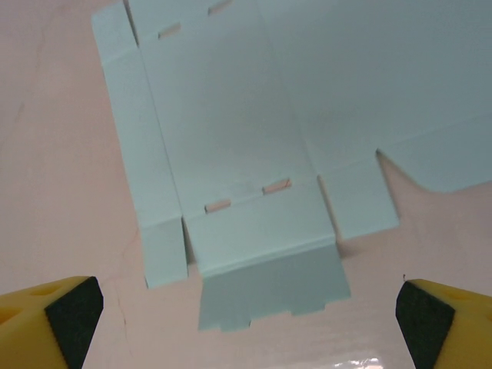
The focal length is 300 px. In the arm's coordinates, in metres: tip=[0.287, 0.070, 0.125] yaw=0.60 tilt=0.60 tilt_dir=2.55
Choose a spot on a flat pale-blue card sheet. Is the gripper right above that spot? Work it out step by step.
Flat pale-blue card sheet: pixel (231, 154)
Where the gripper would land: (289, 249)
Offset right in the picture ≈ -0.042 m
Offset up in the picture ≈ 0.066 m
Picture right, in the arm's axes = (cos(yaw), sin(yaw)) = (cos(0.60), sin(0.60)) = (0.825, 0.565)
Picture up, in the arm's axes = (-sin(yaw), cos(yaw)) = (-0.565, 0.825)
Move = offset right * picture right + offset up * picture up = -0.042 * (0.825, 0.565) + 0.066 * (-0.565, 0.825) = (-0.072, 0.031) m
Target = tip + move = (0.287, 0.070) + (-0.072, 0.031) = (0.215, 0.101) m
Length of the move = sqrt((-0.072)^2 + 0.031^2) = 0.078 m
Lined up (within 0.02 m)? 0.078 >= 0.02, so no
